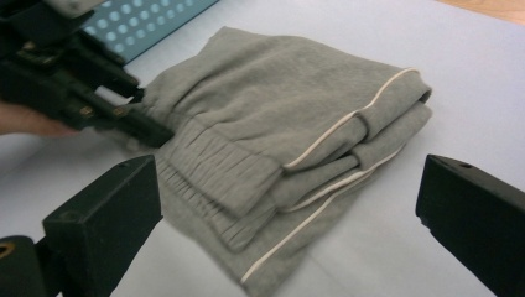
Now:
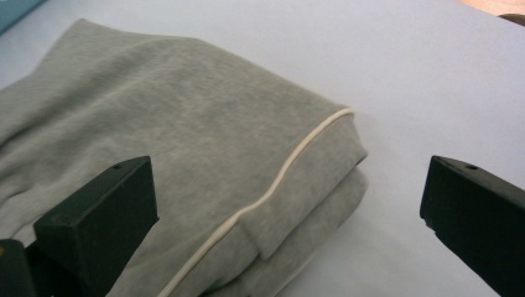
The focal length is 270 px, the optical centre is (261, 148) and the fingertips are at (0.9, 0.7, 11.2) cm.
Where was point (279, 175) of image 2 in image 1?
[377, 93]
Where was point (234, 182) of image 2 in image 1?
[340, 110]
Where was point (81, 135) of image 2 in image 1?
[240, 82]
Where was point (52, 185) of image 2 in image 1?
[220, 110]
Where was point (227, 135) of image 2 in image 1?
[332, 87]
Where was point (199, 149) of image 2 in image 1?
[314, 94]
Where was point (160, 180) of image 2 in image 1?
[292, 108]
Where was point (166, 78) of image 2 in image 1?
[290, 55]
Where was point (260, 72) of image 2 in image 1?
[350, 55]
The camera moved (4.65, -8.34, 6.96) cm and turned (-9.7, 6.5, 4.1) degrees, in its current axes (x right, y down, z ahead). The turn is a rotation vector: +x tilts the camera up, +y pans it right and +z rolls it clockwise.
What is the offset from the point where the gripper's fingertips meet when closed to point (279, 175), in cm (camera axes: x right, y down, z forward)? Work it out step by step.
Match in image 1: (377, 93)
Lens distortion: small
With the camera's turn undone = (377, 93) rotated by (9.7, -6.5, -4.1) degrees = (341, 39)
Disparity in y = 39 − 175 = -136 px
Pixels from centre = 39 − 148 = -109 px
Depth = (focal length × move down − pixels from centre × move ahead) ÷ disparity = (270 × (-8.34) − (-109) × 6.96) ÷ (-136) = (-2251.8 − (-758.64)) ÷ (-136) = -1493.16 ÷ (-136) = 11.0 cm
Right of the camera = (x − centre x) × depth ÷ focal length = (279 − 261) × 11.0 ÷ 270 = 0.7 cm
Down from the camera = (y − centre y) × depth ÷ focal length = (175 − 148) × 11.0 ÷ 270 = 1.1 cm
From the fingertips = (right, down, depth) − fingertips = (0.7, 1.1, 11.0) − (0.9, 0.7, 11.2) = (-0.2, 0.4, -0.2) cm
Between the fingers? yes
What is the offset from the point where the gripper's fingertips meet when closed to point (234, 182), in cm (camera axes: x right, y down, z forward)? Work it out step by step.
Match in image 1: (340, 110)
Lens distortion: small
With the camera's turn undone = (340, 110) rotated by (9.7, -6.5, -4.1) degrees = (306, 59)
Disparity in y = 59 − 182 = -123 px
Pixels from centre = 59 − 148 = -89 px
Depth = (focal length × move down − pixels from centre × move ahead) ÷ disparity = (270 × (-8.34) − (-89) × 6.96) ÷ (-123) = (-2251.8 − (-619.44)) ÷ (-123) = -1632.36 ÷ (-123) = 13.3 cm
Right of the camera = (x − centre x) × depth ÷ focal length = (234 − 261) × 13.3 ÷ 270 = -1.3 cm
Down from the camera = (y − centre y) × depth ÷ focal length = (182 − 148) × 13.3 ÷ 270 = 1.7 cm
From the fingertips = (right, down, depth) − fingertips = (-1.3, 1.7, 13.3) − (0.9, 0.7, 11.2) = (-2.2, 1.0, 2.1) cm
Between the fingers? no
